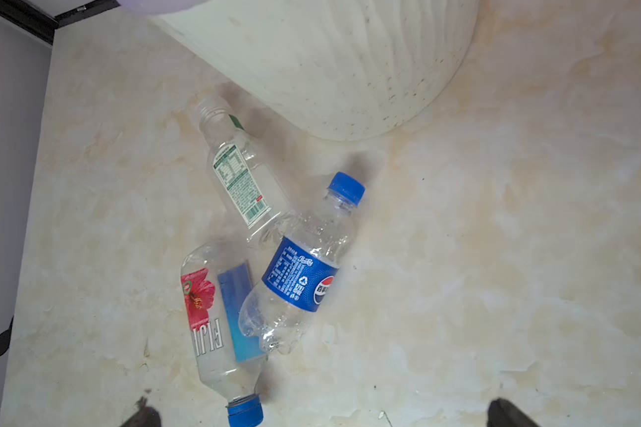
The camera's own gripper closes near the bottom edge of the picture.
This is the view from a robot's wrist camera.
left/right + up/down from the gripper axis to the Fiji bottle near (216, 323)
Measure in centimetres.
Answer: left 9.4 cm, down 12.0 cm
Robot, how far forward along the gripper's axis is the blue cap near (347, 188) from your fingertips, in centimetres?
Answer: 21.0 cm
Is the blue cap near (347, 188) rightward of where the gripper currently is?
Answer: yes
